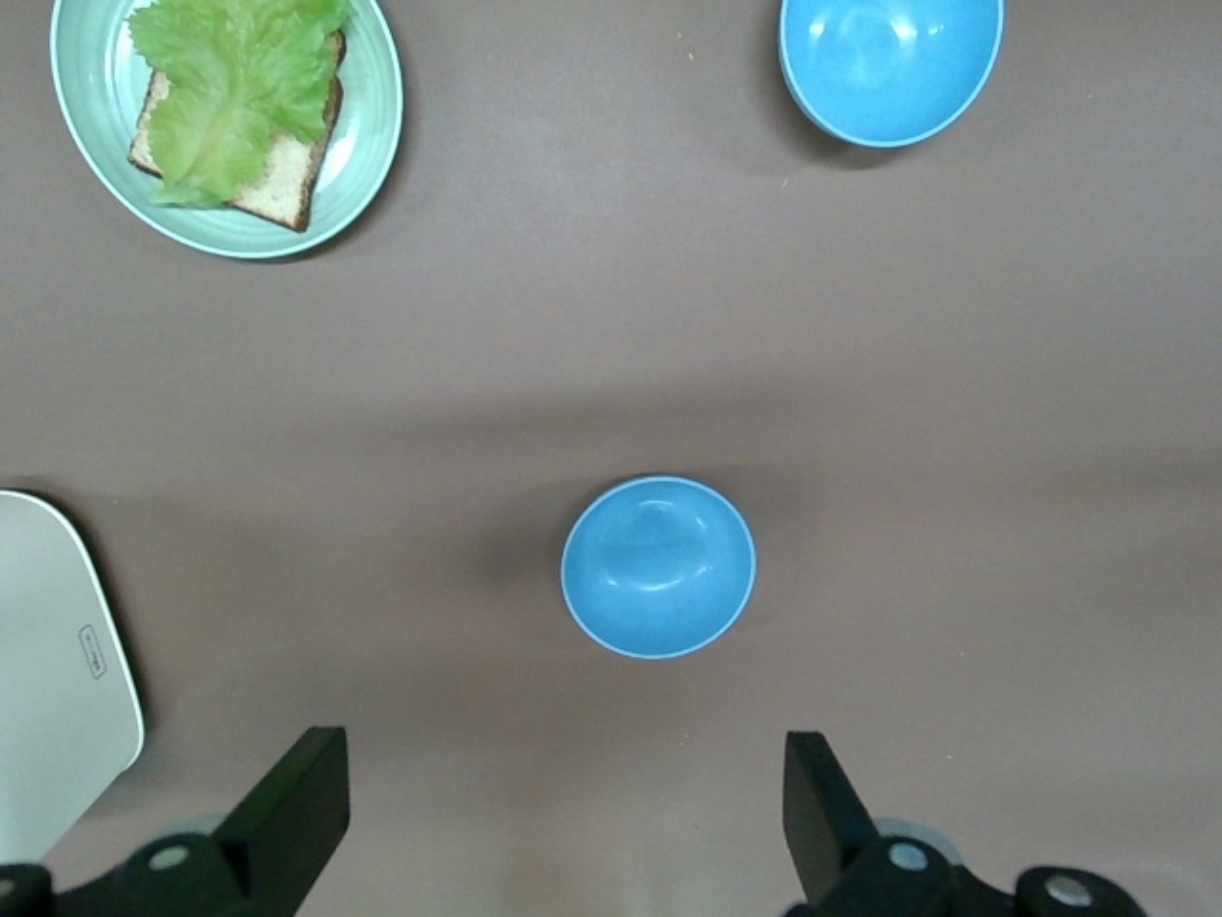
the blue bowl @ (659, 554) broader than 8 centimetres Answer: yes
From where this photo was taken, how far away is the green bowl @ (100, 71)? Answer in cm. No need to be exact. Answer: 45 centimetres
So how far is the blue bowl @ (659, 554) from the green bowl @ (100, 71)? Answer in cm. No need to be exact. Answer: 47 centimetres
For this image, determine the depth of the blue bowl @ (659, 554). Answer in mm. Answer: 555 millimetres
